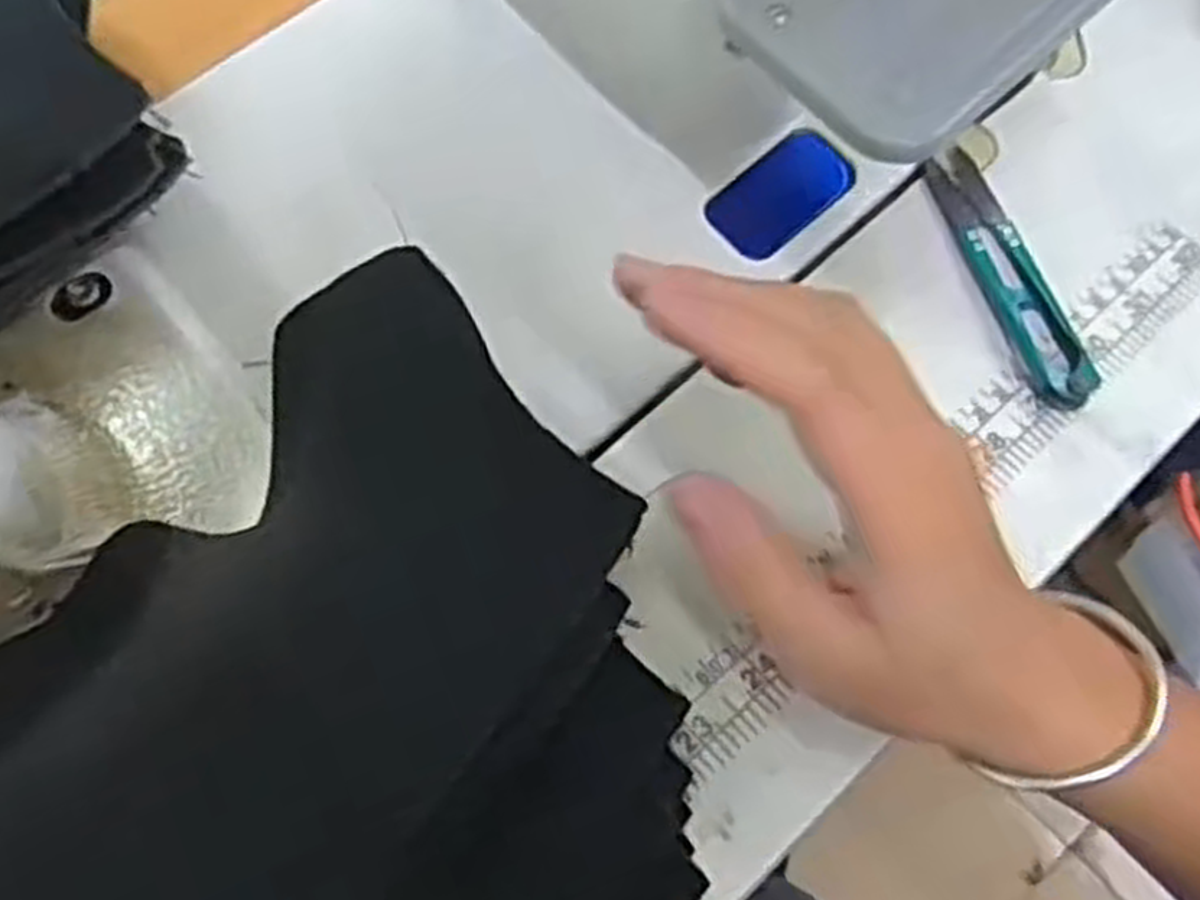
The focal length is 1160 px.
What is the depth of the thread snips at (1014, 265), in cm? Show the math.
Opposite edges: (938, 157), (1081, 407)
True size ≈ 9.3 cm
Apparent size = √((1081 - 938)² + (407 - 157)²) = 288 px
Distance from the camera = focal length · true size / apparent size = 1160 · 9.3 / 288 = 37.5 cm
